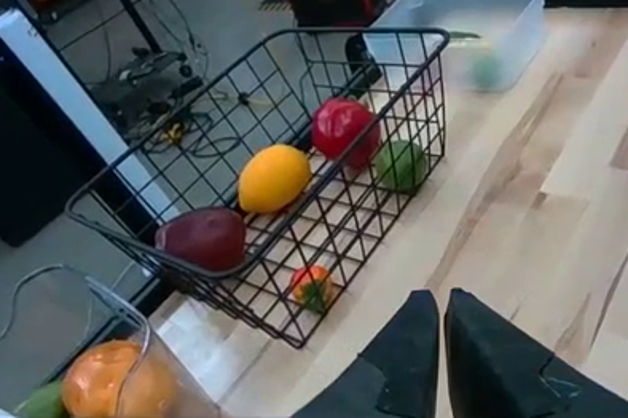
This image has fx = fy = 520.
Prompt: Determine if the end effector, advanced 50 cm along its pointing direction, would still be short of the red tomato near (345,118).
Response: no

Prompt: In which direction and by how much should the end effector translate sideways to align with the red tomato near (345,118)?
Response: left by 58 mm

